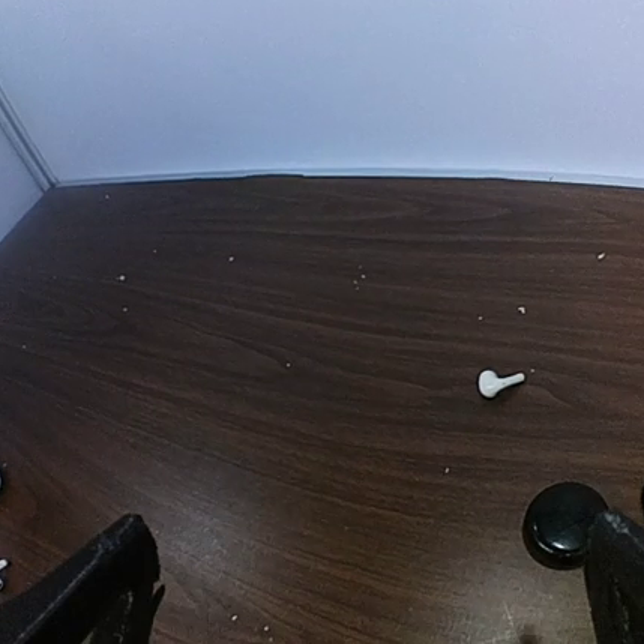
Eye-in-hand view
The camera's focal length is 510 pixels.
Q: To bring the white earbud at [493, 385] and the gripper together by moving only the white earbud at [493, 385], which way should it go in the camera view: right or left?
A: left
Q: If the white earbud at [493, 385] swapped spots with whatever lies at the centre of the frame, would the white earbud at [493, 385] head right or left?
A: left
